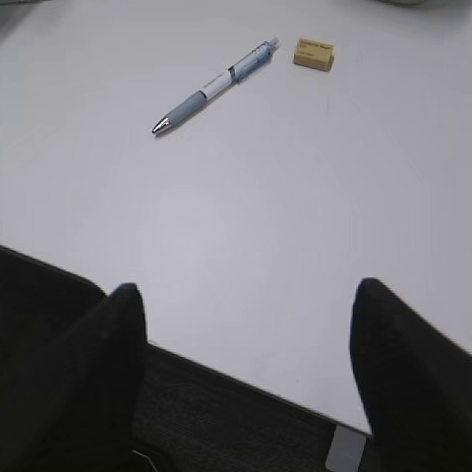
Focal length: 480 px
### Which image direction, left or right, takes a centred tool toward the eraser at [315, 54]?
Right

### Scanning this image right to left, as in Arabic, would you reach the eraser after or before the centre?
Before

